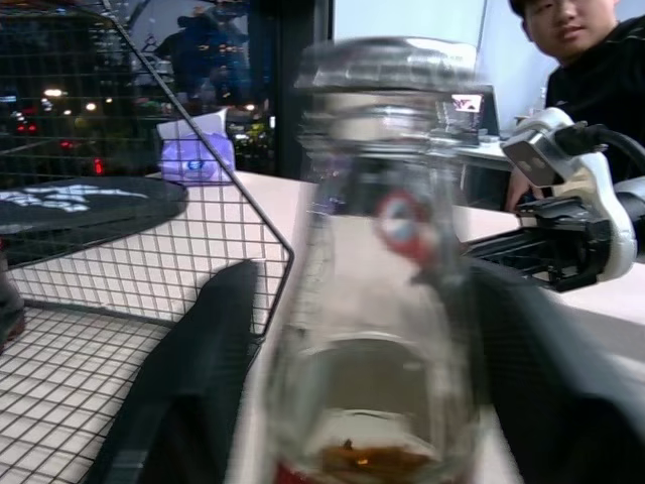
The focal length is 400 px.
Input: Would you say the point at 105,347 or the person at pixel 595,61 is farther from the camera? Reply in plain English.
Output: It would be the person at pixel 595,61.
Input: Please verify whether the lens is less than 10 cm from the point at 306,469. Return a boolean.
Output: True
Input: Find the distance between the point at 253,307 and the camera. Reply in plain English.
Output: Maybe 9.1 cm.
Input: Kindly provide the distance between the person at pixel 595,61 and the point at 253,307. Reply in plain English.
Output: They're about 105.2 cm apart.
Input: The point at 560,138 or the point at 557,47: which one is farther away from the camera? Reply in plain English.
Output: I'd go with the point at 557,47.
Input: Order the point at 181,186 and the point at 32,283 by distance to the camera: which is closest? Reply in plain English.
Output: The point at 32,283, by the look of it.
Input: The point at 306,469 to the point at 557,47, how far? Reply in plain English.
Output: It comes to 104.5 cm.
